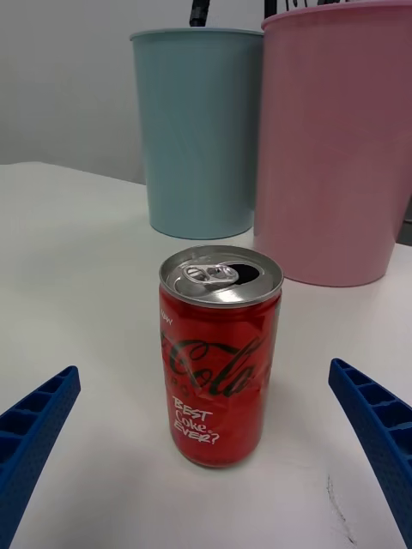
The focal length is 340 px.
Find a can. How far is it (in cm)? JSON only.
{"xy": [219, 322], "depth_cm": 12.5}
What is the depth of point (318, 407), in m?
0.21
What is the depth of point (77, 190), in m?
0.64
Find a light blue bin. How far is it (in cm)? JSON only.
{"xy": [199, 107], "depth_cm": 35.3}
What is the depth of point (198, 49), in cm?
32.4
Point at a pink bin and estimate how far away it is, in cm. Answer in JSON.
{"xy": [335, 176], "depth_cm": 27.9}
